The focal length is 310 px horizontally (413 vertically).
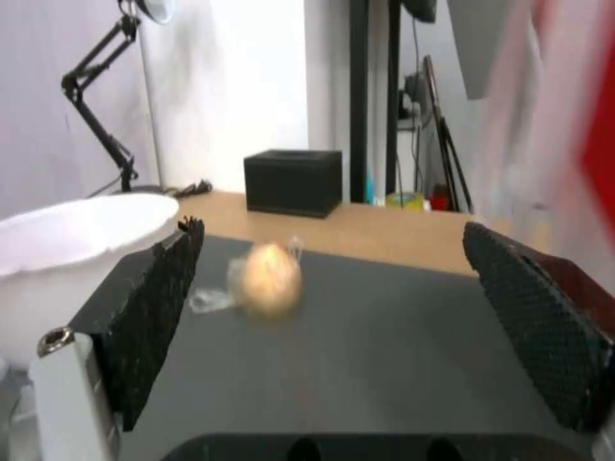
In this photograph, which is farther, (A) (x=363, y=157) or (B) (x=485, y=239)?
(A) (x=363, y=157)

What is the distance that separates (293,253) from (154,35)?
74.0 cm

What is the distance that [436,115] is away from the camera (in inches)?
101.49

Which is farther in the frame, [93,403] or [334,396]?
[334,396]

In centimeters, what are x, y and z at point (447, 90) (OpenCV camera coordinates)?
(113.2, -84.9, 253.3)

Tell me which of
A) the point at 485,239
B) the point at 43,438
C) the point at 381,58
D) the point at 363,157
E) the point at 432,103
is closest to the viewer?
the point at 43,438

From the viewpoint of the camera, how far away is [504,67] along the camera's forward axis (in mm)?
210

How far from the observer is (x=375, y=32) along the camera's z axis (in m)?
1.199

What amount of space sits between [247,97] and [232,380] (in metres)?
0.652

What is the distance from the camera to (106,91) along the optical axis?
36.88 inches

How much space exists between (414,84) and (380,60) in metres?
1.324

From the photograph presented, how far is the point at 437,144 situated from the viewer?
2.681 metres

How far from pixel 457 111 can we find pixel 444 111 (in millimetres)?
97

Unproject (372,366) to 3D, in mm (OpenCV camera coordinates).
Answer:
(62, 100, 302)

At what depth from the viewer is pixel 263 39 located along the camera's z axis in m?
0.772

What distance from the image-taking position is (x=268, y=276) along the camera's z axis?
0.369 metres

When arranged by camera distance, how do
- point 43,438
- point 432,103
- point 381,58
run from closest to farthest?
point 43,438 < point 381,58 < point 432,103

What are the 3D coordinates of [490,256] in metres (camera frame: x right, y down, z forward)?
(0.063, 0.007, 0.107)

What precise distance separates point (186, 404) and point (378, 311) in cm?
22.1

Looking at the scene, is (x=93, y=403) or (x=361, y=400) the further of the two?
(x=361, y=400)

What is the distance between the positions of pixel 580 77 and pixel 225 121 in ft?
2.751

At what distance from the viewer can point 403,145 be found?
5.741 ft

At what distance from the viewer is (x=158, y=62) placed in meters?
0.927
